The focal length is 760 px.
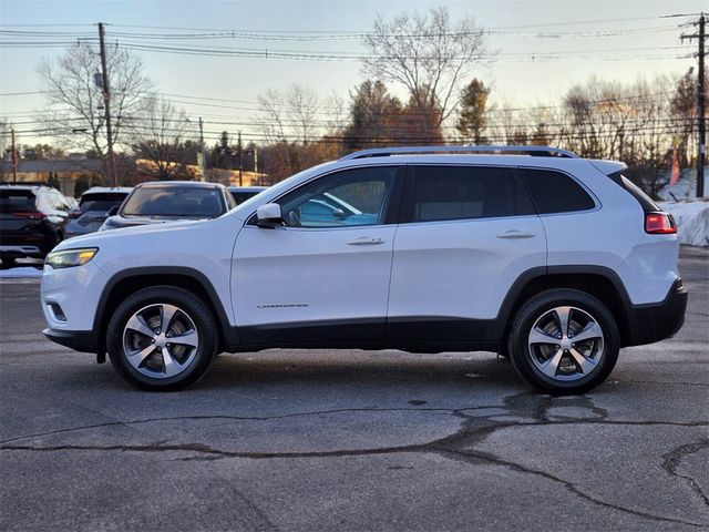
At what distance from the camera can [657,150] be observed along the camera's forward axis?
6069 cm

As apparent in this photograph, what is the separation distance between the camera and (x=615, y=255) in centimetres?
563

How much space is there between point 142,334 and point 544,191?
3.26m

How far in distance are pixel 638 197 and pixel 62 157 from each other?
6540 cm

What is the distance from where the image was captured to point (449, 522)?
3.47 meters

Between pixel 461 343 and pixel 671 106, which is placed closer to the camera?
pixel 461 343

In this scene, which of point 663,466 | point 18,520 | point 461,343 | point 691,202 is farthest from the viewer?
point 691,202

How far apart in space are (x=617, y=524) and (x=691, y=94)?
183 feet

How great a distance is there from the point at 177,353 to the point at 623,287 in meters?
3.41

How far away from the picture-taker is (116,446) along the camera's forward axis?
4551 millimetres

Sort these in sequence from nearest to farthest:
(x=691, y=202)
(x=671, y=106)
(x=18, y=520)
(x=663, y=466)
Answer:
(x=18, y=520) → (x=663, y=466) → (x=691, y=202) → (x=671, y=106)

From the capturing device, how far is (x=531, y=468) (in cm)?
414

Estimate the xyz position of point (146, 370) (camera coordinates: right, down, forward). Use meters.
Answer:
(-1.59, 0.80, 5.79)

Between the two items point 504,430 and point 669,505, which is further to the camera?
point 504,430

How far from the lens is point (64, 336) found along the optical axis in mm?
5793

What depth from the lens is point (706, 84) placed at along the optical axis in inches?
1838

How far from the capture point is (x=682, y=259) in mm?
19984

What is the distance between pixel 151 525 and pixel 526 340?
319 cm

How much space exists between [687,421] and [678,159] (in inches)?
2419

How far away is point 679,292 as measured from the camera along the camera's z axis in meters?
5.80

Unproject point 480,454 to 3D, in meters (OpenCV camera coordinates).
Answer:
(0.72, 1.09, 4.36)

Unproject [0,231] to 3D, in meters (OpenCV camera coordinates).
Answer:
(-6.97, -0.69, 14.92)

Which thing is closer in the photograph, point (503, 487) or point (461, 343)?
point (503, 487)
